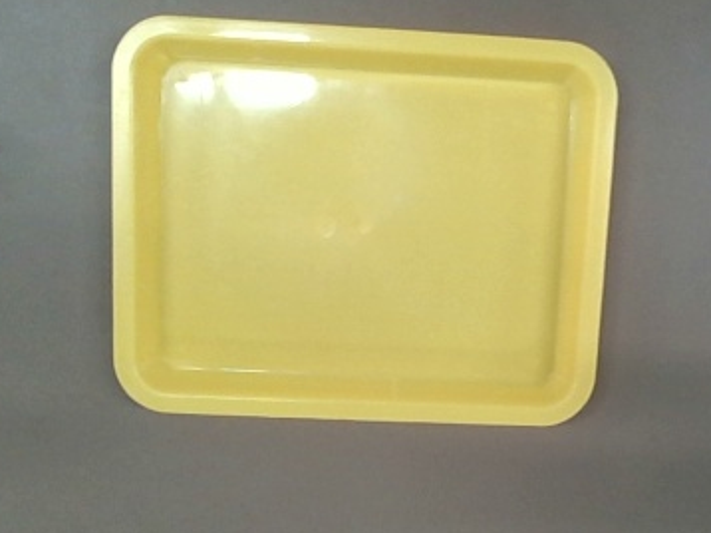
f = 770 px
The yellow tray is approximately 331 millimetres in width.
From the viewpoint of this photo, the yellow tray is 544 millimetres away.
